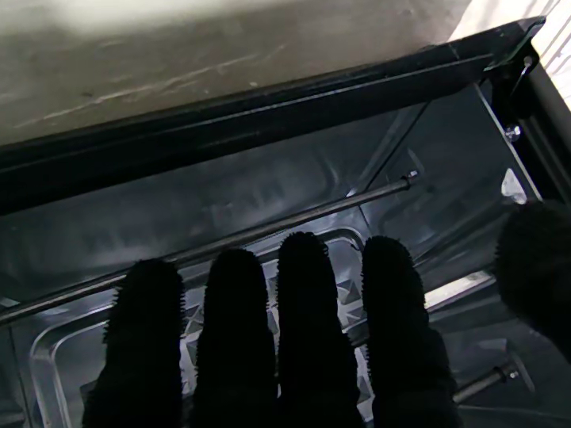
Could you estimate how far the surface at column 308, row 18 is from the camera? roughly 14.9 cm
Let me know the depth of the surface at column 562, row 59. roughly 21.1 cm
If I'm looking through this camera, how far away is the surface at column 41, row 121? roughly 15.7 cm
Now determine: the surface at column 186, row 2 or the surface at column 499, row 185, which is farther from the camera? the surface at column 499, row 185
